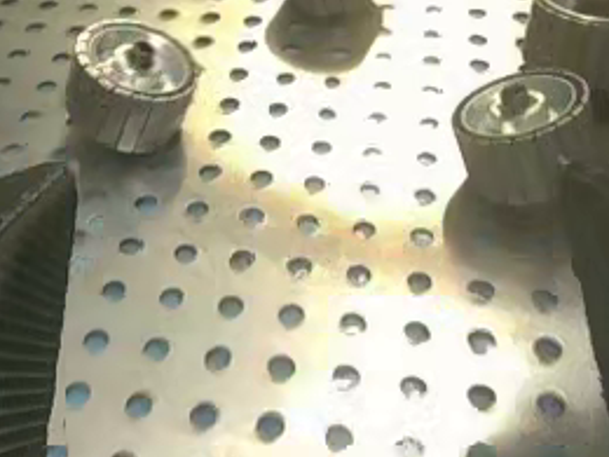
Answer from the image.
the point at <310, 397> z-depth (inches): 8.2
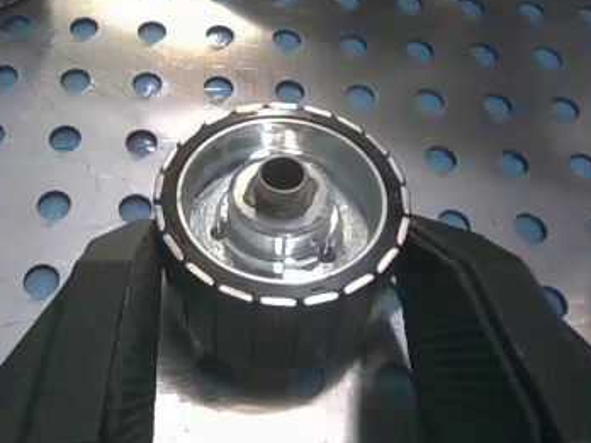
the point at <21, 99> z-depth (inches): 5.0
